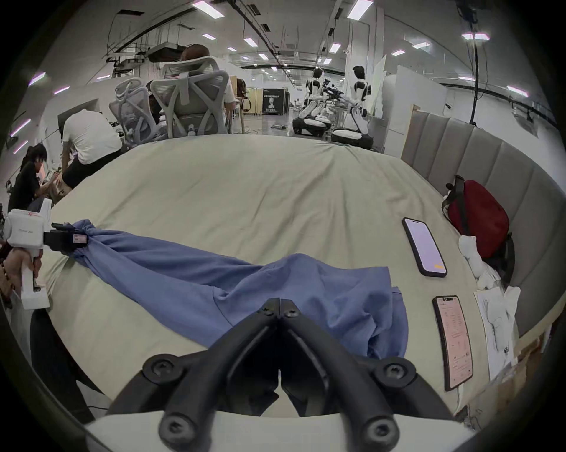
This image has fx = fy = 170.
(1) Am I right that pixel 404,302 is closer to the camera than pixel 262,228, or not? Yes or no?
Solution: Yes.
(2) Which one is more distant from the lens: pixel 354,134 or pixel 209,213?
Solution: Pixel 354,134.
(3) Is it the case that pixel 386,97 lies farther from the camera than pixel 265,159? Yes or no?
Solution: Yes.
